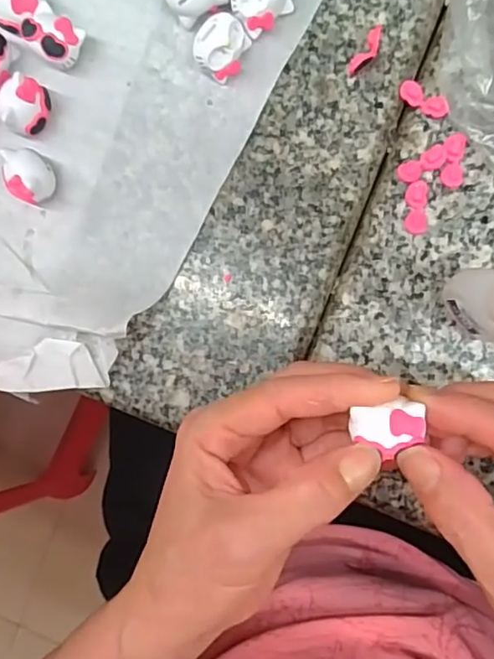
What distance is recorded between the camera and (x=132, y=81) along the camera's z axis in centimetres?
29.1

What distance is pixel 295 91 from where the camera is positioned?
283 mm

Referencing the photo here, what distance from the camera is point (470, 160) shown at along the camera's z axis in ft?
0.904

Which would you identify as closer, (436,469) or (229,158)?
(436,469)

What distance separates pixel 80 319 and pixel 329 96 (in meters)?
0.160

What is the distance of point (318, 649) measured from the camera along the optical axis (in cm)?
31.5

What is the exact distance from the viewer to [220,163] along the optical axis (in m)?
0.285

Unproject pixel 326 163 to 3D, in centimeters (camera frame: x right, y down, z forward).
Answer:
(3.8, -8.0, 28.1)

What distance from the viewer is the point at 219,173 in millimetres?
285

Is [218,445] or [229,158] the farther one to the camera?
[229,158]

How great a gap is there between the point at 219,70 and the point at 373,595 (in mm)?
296

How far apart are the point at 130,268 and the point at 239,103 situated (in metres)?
0.096

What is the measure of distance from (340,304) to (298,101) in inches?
3.93

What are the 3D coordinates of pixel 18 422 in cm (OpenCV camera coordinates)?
(-43.1, 17.5, 111.1)

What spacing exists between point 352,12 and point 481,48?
63mm

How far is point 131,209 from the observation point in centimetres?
29.2

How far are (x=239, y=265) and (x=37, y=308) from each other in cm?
10.0

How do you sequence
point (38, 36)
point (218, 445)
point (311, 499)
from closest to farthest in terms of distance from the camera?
1. point (311, 499)
2. point (218, 445)
3. point (38, 36)

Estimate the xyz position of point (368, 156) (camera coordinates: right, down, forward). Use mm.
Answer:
(58, -82, 278)

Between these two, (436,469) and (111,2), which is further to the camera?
(111,2)

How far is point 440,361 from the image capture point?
0.909 ft

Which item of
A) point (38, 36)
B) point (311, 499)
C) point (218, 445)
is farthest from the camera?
point (38, 36)

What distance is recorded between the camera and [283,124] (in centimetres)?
28.3
